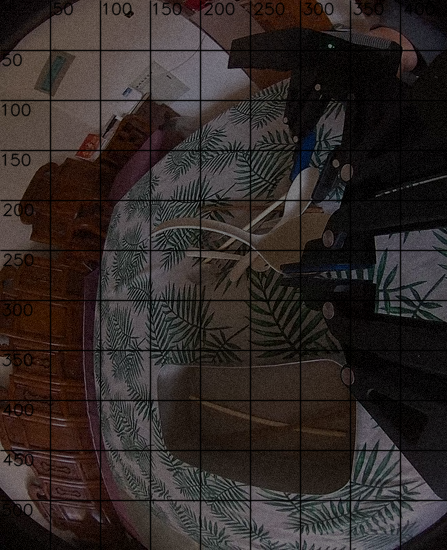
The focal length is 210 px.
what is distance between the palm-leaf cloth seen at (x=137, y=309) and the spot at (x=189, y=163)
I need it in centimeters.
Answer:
Around 32.2 cm
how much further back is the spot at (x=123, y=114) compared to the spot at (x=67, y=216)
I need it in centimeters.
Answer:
Around 21.7 cm
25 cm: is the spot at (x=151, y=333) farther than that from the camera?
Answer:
Yep
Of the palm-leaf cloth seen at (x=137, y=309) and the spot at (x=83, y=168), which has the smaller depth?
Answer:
The palm-leaf cloth seen at (x=137, y=309)
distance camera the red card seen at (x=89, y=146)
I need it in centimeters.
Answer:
Around 115.9 cm
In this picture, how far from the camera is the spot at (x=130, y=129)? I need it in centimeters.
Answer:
Around 99.8 cm
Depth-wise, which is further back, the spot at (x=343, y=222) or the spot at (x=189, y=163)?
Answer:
The spot at (x=189, y=163)
